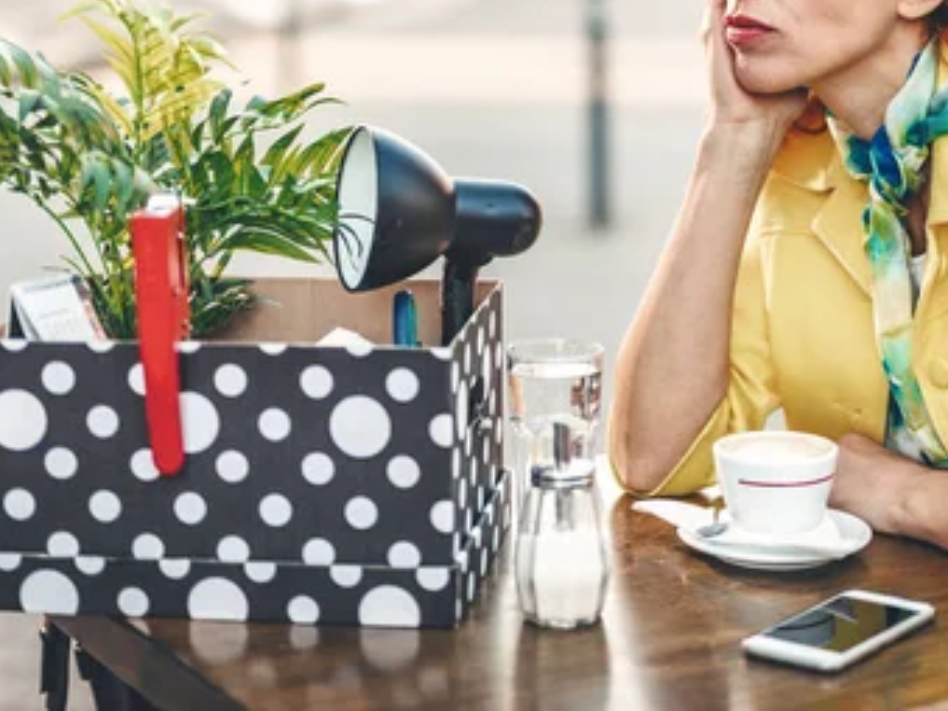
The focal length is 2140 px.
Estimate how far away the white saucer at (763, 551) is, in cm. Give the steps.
Opposite edges: (692, 551), (873, 534)
Real size across the line of sight ≈ 19.1 cm
Size in the image = √((873 - 692)² + (551 - 534)²) = 182 px
Depth = focal length × real size / size in the image = 2140 × 19.1 / 182 = 224.6 cm
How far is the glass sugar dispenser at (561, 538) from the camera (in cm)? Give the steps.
Opposite edges: (557, 469), (557, 630)
Real size across the line of sight ≈ 15.5 cm
Size in the image = 630 - 469 = 161 px
Depth = focal length × real size / size in the image = 2140 × 15.5 / 161 = 206.0 cm
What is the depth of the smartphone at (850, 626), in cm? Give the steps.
Opposite edges: (741, 646), (934, 608)
Real size across the line of sight ≈ 18.7 cm
Size in the image = √((934 - 741)² + (646 - 608)²) = 197 px
Depth = focal length × real size / size in the image = 2140 × 18.7 / 197 = 203.1 cm
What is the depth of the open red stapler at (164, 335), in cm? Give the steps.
Opposite edges: (155, 196), (171, 476)
Real size across the line of sight ≈ 26.2 cm
Size in the image = √((171 - 155)² + (476 - 196)²) = 280 px
Depth = focal length × real size / size in the image = 2140 × 26.2 / 280 = 200.2 cm
